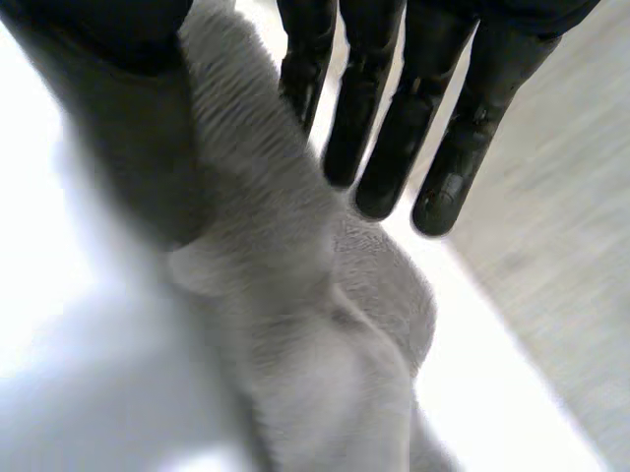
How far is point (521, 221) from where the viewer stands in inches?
22.29

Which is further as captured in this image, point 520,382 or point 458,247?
point 458,247

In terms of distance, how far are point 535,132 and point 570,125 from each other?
0.043 m

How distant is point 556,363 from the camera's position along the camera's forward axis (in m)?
0.537

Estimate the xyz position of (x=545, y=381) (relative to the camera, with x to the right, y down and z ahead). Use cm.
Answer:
(32.5, 20.6, 53.3)

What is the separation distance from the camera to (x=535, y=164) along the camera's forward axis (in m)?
0.555

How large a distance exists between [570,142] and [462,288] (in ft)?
0.824

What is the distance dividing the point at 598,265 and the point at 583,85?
0.244 metres

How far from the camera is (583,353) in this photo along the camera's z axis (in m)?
0.519

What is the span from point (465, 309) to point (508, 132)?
277 millimetres

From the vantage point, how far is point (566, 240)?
20.93 inches

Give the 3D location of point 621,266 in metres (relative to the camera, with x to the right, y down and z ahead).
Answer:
(0.400, 0.044, 0.495)

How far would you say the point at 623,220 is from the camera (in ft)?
1.623

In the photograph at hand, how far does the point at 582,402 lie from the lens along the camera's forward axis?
51.8cm

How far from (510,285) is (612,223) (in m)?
0.152

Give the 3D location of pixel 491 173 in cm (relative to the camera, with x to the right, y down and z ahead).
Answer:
(27.6, -9.1, 59.1)

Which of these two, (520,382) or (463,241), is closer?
(520,382)

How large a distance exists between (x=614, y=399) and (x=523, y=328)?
13.0 centimetres

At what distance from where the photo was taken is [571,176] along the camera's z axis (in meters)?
0.529

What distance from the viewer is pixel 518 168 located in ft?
1.866
